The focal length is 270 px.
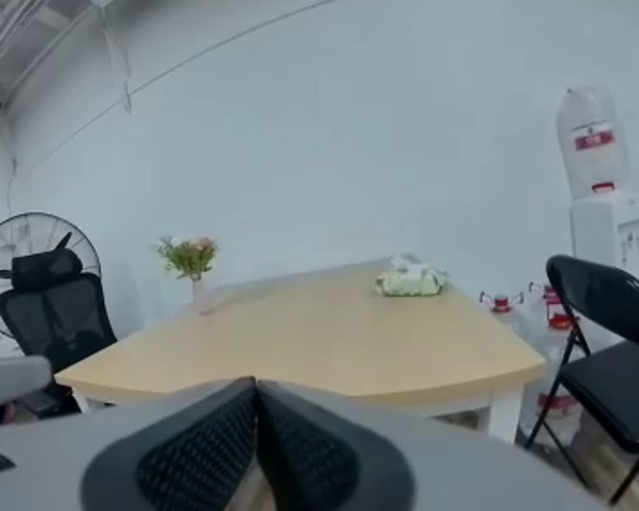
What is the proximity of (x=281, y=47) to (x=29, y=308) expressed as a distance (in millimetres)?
1791

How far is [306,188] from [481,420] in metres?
1.164

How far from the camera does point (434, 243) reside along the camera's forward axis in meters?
1.288

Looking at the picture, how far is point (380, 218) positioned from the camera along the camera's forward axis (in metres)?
1.305

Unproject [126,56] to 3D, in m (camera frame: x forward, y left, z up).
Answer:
(1.335, 1.286, 1.425)

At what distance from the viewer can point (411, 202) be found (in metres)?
1.278

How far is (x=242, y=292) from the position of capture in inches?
46.01

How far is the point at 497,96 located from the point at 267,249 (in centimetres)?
140.3

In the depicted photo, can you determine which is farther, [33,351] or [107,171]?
[107,171]

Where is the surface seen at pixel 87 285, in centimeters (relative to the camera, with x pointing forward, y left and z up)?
(104.7, 114.5, -15.7)

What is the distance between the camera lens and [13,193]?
1.580m

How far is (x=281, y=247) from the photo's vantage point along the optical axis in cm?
138.7

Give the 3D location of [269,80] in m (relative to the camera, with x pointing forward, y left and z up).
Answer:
(1.272, 0.237, 0.934)

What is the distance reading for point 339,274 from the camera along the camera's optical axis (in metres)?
1.170

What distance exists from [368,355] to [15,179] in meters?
3.363

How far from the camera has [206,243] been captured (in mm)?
908

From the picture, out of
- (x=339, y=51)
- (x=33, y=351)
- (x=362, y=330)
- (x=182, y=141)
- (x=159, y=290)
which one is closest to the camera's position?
(x=362, y=330)

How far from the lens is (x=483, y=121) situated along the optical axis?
1180mm

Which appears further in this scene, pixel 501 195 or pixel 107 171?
pixel 107 171

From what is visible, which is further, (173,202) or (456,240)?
(173,202)

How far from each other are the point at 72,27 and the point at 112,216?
5.477ft

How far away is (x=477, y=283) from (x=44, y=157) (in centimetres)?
329.6

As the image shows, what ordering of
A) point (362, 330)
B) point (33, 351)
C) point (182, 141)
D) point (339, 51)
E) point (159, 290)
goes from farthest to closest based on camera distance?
point (159, 290) > point (182, 141) > point (339, 51) > point (33, 351) > point (362, 330)
